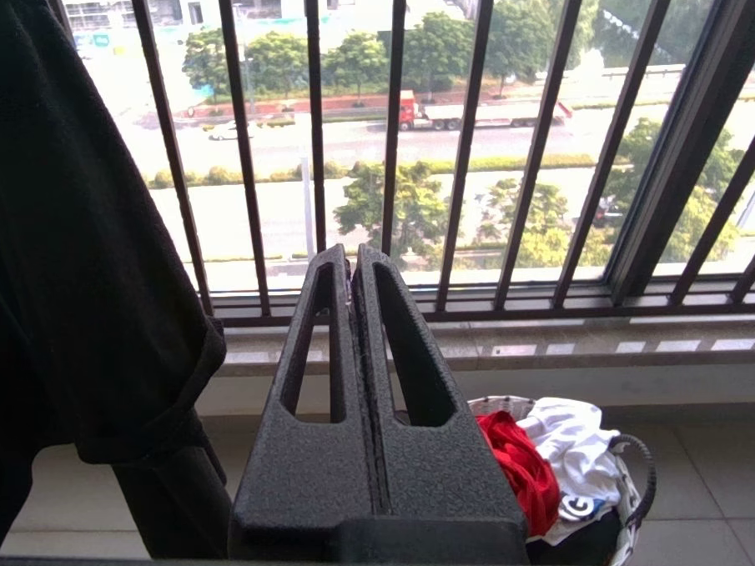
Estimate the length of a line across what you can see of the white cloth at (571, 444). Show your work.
Physical size ≈ 20.5 cm
Opposite edges: (561, 398), (588, 523)
Size in pixels = √((588 - 561)² + (523 - 398)²) = 128 px
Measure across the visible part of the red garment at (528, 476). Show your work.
Physical size ≈ 19.2 cm
Opposite edges: (499, 412), (551, 525)
Size in pixels = √((551 - 499)² + (525 - 412)²) = 124 px
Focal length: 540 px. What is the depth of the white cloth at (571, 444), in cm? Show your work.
Depth = focal length · physical size / size in pixels = 540 · 20.5 / 128 = 86.5 cm
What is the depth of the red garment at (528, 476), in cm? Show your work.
Depth = focal length · physical size / size in pixels = 540 · 19.2 / 124 = 83.6 cm
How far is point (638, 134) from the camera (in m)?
0.936
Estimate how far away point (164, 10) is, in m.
0.782
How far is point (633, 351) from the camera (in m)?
1.115
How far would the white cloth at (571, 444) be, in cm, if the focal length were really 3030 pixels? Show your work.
Depth = focal length · physical size / size in pixels = 3030 · 20.5 / 128 = 485.3 cm
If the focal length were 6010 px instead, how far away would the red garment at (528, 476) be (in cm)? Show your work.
Depth = focal length · physical size / size in pixels = 6010 · 19.2 / 124 = 930.6 cm
